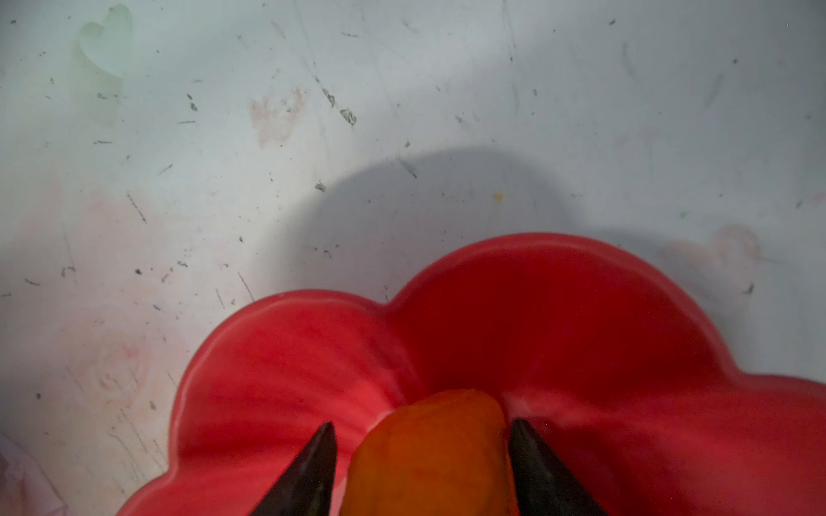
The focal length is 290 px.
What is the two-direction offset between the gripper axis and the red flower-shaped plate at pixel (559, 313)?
43 millimeters right; 37 millimeters up

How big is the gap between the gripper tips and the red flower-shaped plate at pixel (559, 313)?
58 millimeters

